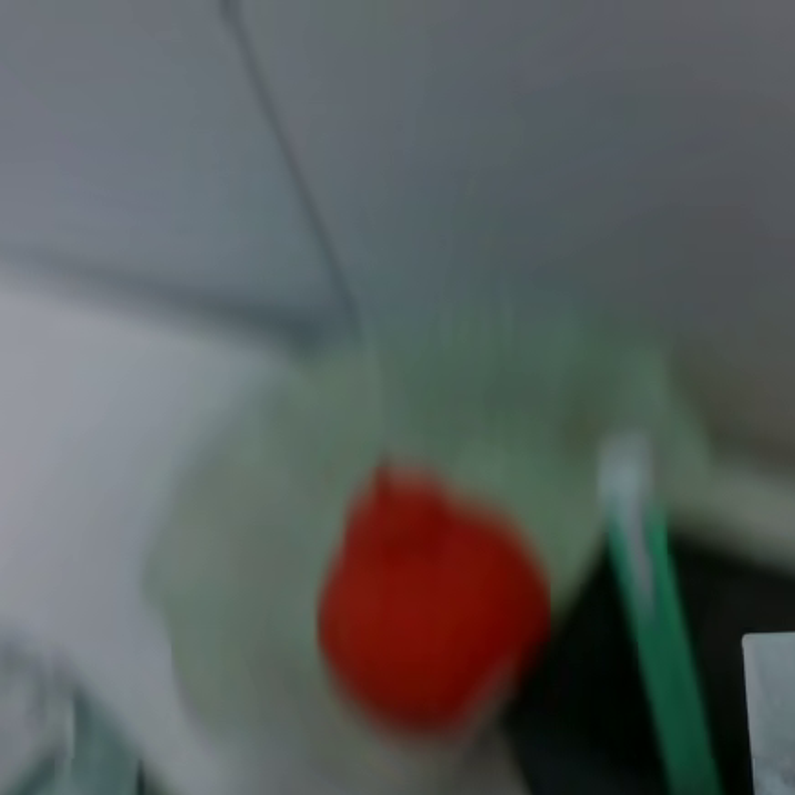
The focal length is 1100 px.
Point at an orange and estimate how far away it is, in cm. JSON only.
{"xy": [429, 604], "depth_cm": 37.2}
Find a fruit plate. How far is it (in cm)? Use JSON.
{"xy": [232, 529], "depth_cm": 44.3}
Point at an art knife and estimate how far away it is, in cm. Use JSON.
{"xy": [664, 653], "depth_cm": 30.0}
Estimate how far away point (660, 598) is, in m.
0.294
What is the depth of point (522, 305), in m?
0.486
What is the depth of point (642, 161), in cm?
41.4
